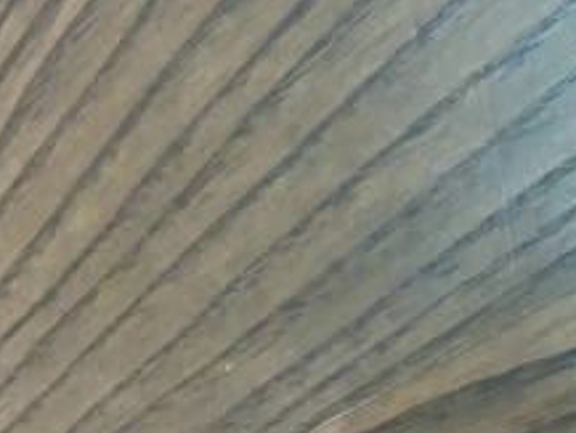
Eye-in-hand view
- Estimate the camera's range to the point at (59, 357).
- 0.166 m
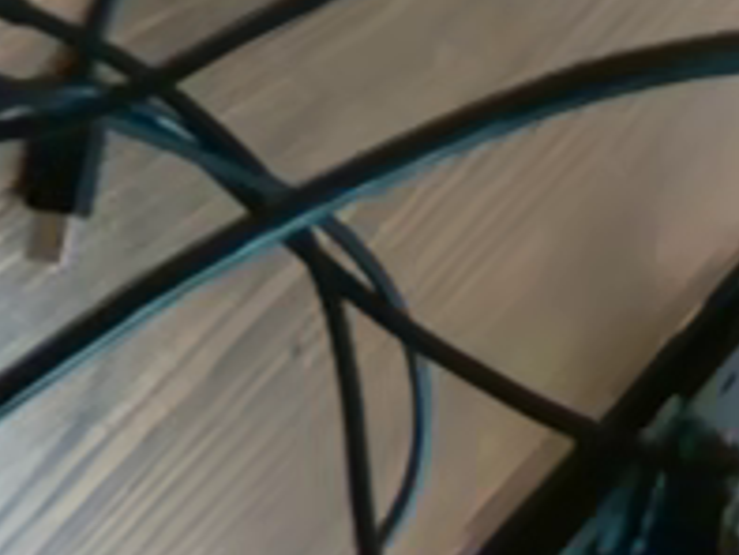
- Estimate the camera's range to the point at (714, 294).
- 0.626 m
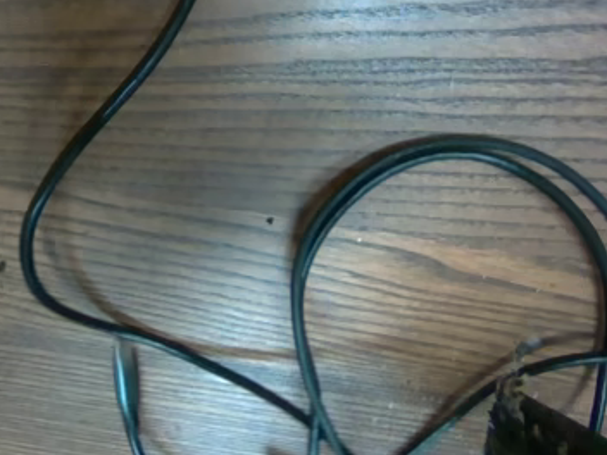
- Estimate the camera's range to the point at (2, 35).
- 0.184 m
